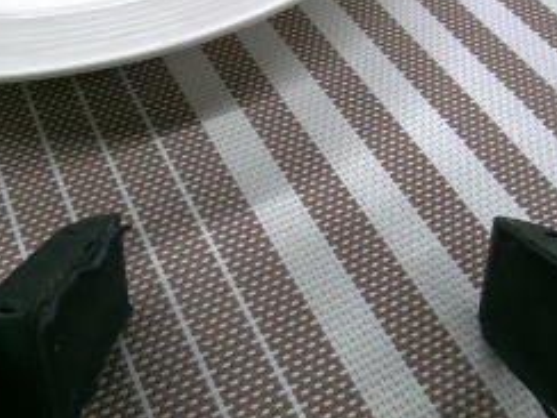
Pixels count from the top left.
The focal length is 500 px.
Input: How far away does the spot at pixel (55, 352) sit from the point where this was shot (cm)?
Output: Approx. 6.4 centimetres.
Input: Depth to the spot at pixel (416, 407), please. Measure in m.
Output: Approx. 0.093 metres.
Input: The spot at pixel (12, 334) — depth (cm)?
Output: Approx. 5.9 centimetres.
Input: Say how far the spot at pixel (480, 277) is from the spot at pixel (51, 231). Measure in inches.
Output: Approx. 3.8 inches.
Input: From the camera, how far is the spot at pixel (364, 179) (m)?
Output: Approx. 0.120 metres.
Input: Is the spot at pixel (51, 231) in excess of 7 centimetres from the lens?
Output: Yep.
